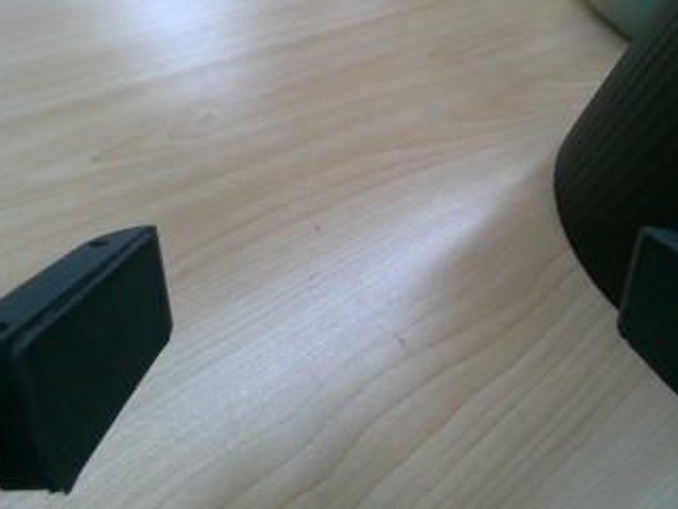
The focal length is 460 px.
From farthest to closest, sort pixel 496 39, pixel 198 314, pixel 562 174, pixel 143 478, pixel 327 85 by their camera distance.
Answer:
1. pixel 496 39
2. pixel 327 85
3. pixel 562 174
4. pixel 198 314
5. pixel 143 478

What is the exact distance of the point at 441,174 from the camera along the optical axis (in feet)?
0.857

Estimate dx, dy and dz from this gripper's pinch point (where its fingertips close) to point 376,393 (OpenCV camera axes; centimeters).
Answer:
(-0.1, 5.4, 8.7)

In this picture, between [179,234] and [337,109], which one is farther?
[337,109]

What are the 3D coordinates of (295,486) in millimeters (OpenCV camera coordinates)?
(-17, 90, 178)

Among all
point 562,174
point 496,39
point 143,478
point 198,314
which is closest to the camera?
point 143,478

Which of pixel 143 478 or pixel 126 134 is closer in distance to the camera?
pixel 143 478

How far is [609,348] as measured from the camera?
0.222 meters

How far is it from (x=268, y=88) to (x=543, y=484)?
9.88 inches

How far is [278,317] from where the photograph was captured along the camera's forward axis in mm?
209

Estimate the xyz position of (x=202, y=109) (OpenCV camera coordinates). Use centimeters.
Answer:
(-7.6, -8.2, 26.2)

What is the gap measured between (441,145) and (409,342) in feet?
0.412

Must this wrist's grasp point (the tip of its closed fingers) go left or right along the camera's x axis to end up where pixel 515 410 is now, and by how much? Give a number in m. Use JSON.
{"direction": "right", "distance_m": 0.062}

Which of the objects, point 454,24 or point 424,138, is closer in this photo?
point 424,138

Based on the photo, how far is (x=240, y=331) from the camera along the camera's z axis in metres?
0.204

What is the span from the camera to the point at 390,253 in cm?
23.3

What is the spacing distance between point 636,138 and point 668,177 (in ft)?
0.081

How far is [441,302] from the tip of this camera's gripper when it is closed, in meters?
0.118

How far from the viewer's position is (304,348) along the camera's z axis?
0.204m

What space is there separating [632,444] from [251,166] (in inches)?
9.03

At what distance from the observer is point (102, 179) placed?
0.232 metres

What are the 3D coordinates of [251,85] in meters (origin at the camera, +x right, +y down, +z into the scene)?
(-0.052, -0.100, 0.275)

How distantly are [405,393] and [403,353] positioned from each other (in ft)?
0.059

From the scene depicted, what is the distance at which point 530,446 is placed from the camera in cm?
19.5

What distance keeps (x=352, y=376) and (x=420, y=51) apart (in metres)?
0.227

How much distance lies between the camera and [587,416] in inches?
8.04

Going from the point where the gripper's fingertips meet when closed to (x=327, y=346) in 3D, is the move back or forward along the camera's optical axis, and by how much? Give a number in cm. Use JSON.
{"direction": "forward", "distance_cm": 9.4}
